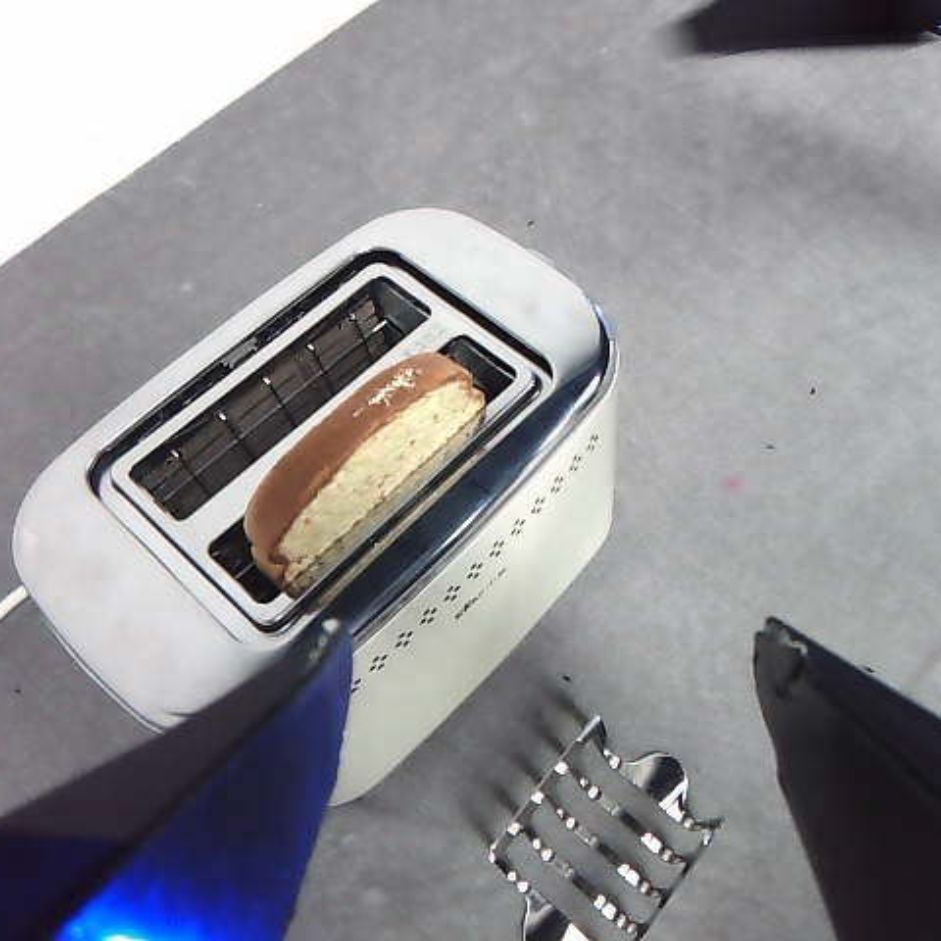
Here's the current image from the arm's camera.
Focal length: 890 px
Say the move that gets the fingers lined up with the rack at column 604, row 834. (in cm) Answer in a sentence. Move 2.5 cm right and 26.3 cm down to align with the rack.
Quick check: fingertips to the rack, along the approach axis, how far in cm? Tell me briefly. Close to 24.9 cm.
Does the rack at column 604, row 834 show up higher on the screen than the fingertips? No.
